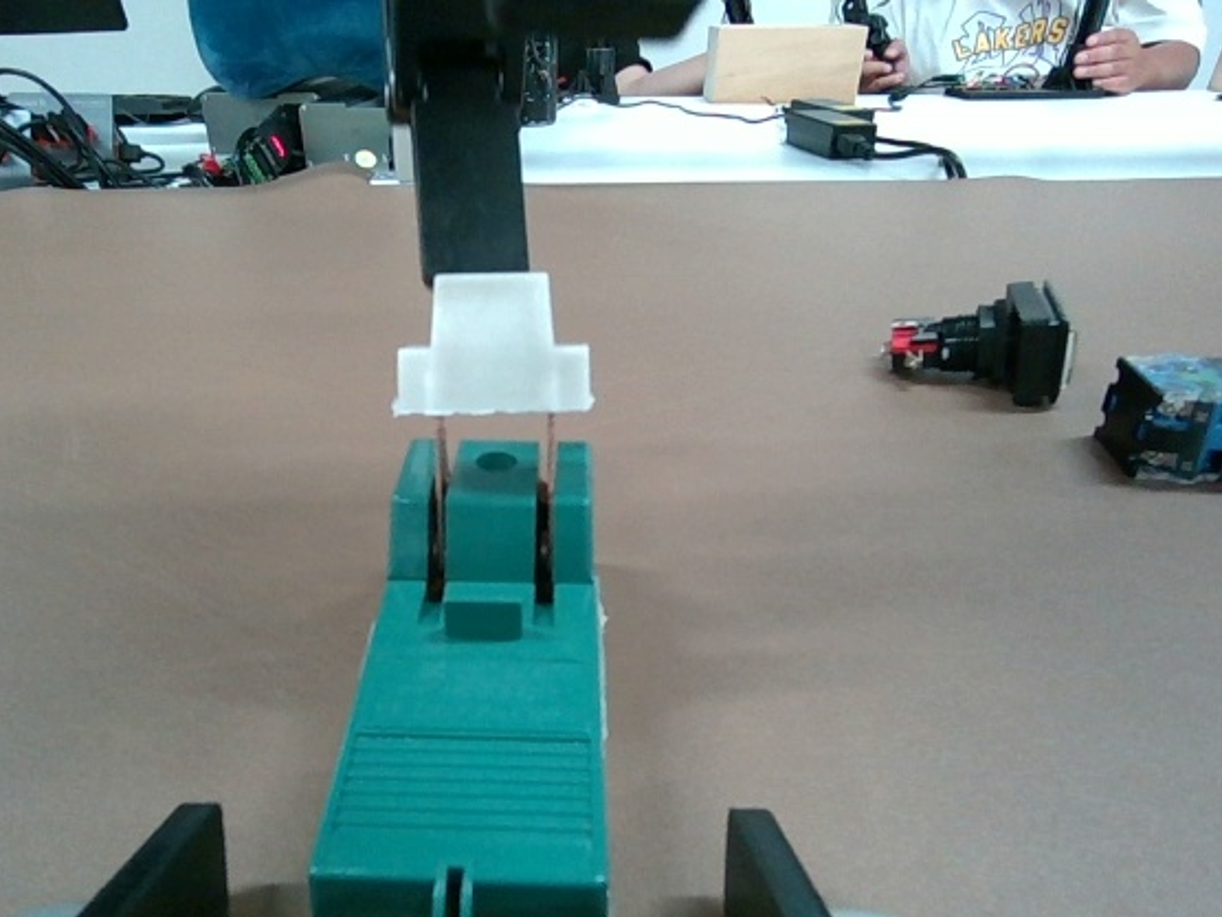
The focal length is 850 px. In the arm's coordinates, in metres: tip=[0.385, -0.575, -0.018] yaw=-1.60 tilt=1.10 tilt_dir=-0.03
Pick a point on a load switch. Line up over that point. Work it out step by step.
Load switch: at (475, 759)
Going straight down, the gripper lands at: (474, 859)
Error right in the image ~ 0.002 m
Error up in the image ~ -0.009 m (measured in the arm's xy plane; from this camera angle, the point appears above the landing spot)
Image right, in the arm's axes = (cos(yaw), sin(yaw)) = (cos(-1.60), sin(-1.60)) = (-0.029, -1.000)
Image up, in the arm's axes = (-sin(yaw), cos(yaw)) = (1.000, -0.029)
Move = error right * image right + error up * image up = 0.002 * (-0.029, -1.000) + (-0.009) * (1.000, -0.029) = (-0.009, -0.002) m
Goal = tip + move = (0.385, -0.575) + (-0.009, -0.002) = (0.376, -0.577) m
Distance to move = sqrt((-0.009)**2 + (-0.002)**2) = 0.009 m
Lined up before moving (within 0.02 m)? 0.009 < 0.02, so yes
